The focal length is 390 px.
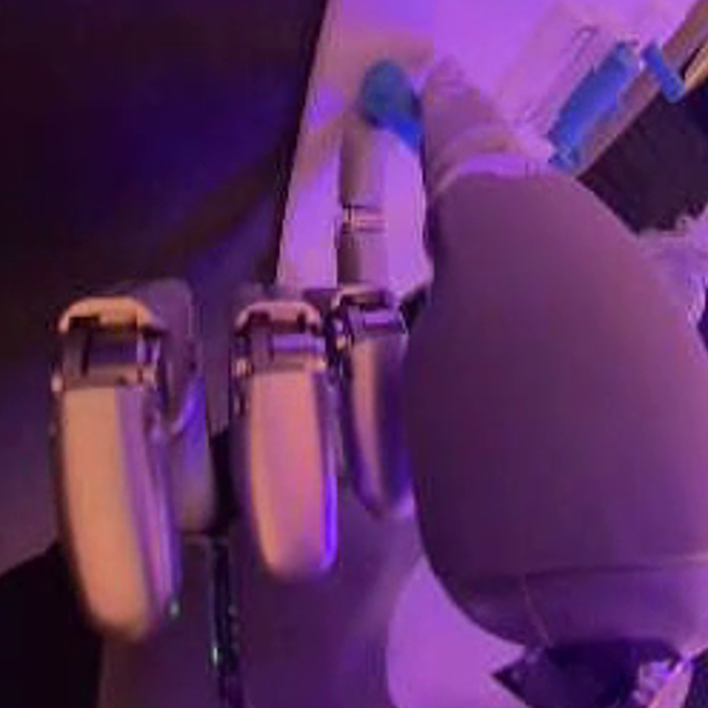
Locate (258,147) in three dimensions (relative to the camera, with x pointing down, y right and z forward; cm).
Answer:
(-5.0, -3.1, 11.2)

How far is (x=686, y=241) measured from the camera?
11.80 inches

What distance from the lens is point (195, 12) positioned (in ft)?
0.217

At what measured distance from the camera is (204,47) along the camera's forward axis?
0.075m

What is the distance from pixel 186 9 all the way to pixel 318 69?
40 mm

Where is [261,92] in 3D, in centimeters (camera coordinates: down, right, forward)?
(-5.6, -2.8, 9.5)

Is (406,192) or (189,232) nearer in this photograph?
(189,232)

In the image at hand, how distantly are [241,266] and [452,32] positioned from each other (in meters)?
0.114

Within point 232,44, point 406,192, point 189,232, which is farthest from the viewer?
point 406,192

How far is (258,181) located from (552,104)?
0.148m

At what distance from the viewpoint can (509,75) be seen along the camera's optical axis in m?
0.144

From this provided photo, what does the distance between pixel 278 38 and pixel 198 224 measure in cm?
6.2

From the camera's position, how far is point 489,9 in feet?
0.330

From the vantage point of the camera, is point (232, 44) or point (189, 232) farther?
point (189, 232)

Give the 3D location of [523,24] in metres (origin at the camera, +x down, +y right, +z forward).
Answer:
(-0.102, 0.065, 0.116)

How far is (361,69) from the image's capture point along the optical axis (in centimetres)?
10.0

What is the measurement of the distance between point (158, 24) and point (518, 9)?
0.395ft

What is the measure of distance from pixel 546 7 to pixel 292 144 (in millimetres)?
111

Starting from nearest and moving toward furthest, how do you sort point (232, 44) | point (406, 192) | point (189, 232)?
point (232, 44) → point (189, 232) → point (406, 192)

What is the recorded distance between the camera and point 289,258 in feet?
0.586

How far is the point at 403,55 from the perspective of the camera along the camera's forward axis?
10.3 cm

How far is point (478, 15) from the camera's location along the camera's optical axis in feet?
0.332
